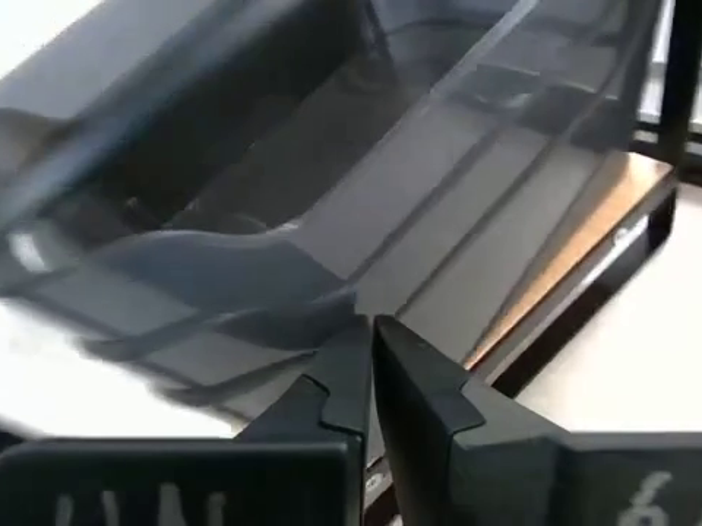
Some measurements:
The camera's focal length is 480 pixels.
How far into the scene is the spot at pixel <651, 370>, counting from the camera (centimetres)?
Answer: Somewhere near 19.4 centimetres.
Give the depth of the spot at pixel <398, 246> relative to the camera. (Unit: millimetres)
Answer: Depth: 113 millimetres.
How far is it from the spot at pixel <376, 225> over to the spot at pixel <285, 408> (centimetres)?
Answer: Just about 5.0 centimetres.
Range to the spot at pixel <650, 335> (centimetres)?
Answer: Around 20.3 centimetres.
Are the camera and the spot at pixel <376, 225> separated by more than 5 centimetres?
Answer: Yes.
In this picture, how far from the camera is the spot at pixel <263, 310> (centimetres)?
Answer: Maybe 10.1 centimetres.
